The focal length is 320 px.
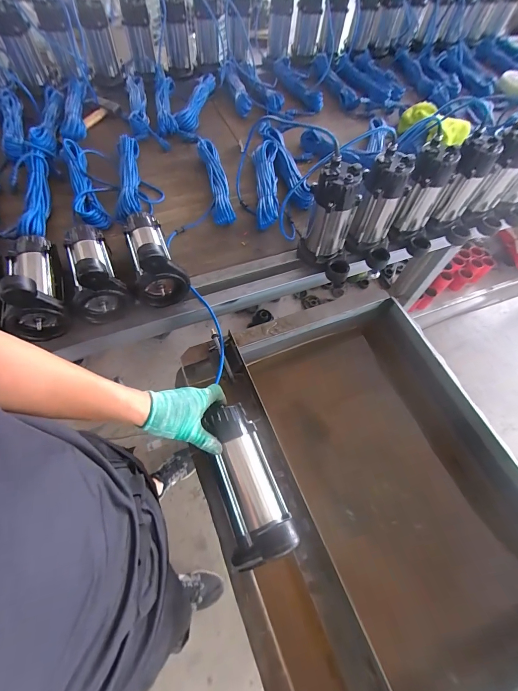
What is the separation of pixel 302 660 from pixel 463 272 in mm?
1853

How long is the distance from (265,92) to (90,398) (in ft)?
4.085

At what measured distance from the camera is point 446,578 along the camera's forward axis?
0.662m

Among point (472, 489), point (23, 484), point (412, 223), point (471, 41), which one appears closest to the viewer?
point (23, 484)

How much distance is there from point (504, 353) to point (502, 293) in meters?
0.401

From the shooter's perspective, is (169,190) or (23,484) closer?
(23,484)

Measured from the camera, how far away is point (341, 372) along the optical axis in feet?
2.683

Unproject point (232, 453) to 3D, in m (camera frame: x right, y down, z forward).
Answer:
(-0.043, 0.177, 0.522)

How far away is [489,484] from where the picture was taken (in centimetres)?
68.8

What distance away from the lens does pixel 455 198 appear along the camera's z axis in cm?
82.6

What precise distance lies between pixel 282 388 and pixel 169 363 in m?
0.934

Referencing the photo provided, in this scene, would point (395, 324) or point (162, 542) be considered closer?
point (162, 542)

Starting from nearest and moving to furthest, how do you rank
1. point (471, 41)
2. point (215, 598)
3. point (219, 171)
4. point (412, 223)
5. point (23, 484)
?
1. point (23, 484)
2. point (412, 223)
3. point (219, 171)
4. point (215, 598)
5. point (471, 41)

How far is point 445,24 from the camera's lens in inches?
52.57

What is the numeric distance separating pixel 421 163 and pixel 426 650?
994 mm

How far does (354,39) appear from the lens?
1.310 meters

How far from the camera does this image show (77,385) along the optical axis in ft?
1.307

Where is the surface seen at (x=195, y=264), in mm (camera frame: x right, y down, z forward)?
(-165, -211, 812)

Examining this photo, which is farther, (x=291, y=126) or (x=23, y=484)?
(x=291, y=126)

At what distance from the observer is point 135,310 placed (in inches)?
28.81

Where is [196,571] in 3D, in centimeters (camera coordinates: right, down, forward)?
(-22.1, 79.7, 112.9)

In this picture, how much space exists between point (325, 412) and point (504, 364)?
1.291 meters

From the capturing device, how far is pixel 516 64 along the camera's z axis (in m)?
1.450
